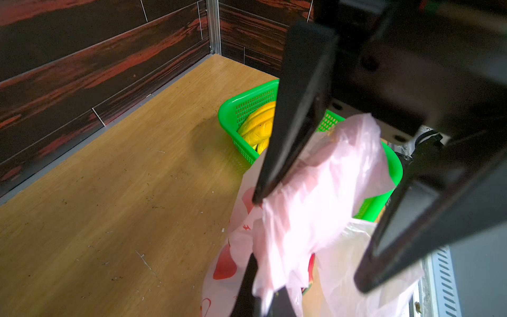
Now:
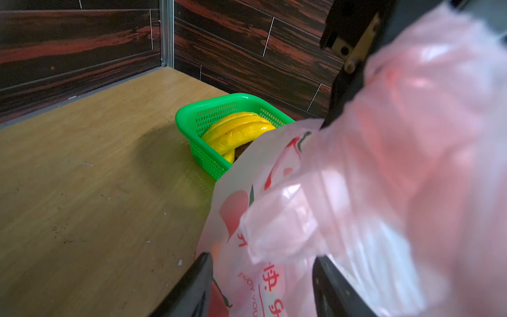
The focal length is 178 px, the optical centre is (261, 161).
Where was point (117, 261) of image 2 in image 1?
[182, 223]
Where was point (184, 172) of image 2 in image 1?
[227, 158]
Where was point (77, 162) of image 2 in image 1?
[155, 150]
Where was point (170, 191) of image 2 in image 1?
[216, 173]
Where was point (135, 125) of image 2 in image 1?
[190, 116]
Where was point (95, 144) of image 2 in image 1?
[165, 135]
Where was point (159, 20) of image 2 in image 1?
[206, 9]
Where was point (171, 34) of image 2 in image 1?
[216, 20]
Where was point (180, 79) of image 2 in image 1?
[226, 65]
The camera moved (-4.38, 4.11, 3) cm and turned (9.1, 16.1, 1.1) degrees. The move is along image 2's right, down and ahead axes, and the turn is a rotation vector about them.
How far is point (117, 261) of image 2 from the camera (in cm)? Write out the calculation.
Match in image 1: (182, 223)
Lens distortion: small, but non-square pixels can throw off triangulation
Depth by eye: about 24.0 cm
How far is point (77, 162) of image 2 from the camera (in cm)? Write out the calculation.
Match in image 1: (155, 150)
Lens distortion: small
Without the rotation = (155, 150) rotated by (-9.1, -16.1, -1.1) degrees = (70, 183)
Parallax in y = 183 - 162 = 21 px
Pixels from centre = 183 - 161 = 22 px
Depth = (focal length * move down - pixels from centre * move ahead) / parallax = (178 * 4.11 - 22 * 3) / 21 = (731.58 - 66) / 21 = 665.58 / 21 = 31.7 cm
